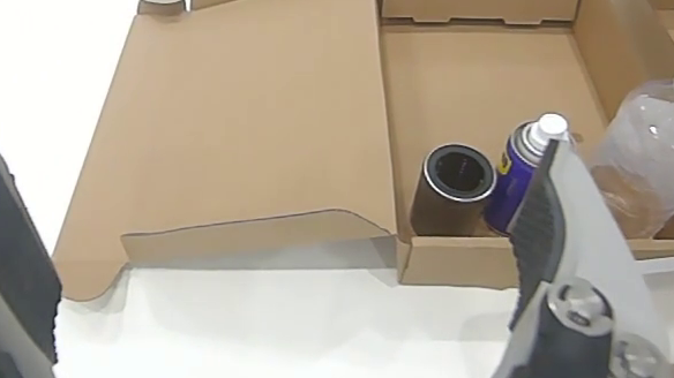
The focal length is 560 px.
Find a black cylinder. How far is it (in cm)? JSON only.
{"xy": [457, 176], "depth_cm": 40.8}
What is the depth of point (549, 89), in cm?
52.6
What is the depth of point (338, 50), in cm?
49.8
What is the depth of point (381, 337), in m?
0.389
